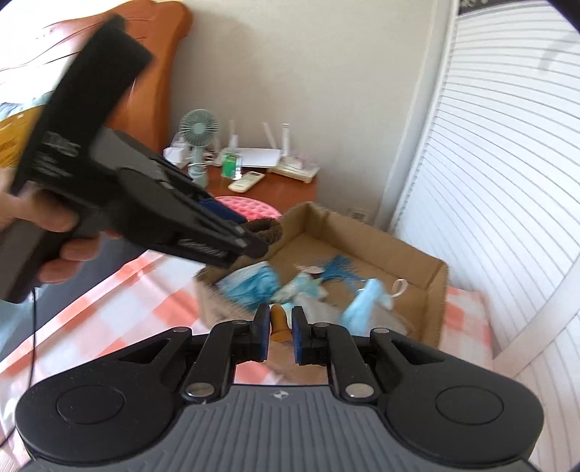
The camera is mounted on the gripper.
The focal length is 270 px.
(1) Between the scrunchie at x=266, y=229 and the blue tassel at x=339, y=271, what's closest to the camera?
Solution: The scrunchie.
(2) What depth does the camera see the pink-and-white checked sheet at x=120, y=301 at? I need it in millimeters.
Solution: 317 millimeters.
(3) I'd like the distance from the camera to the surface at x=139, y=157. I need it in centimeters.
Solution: 13.0 centimeters.
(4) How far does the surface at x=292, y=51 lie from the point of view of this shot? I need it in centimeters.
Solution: 71.6 centimeters.
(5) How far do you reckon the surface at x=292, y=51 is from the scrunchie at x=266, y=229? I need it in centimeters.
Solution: 79.6 centimeters.
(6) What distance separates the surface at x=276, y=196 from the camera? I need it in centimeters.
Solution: 72.3 centimeters.
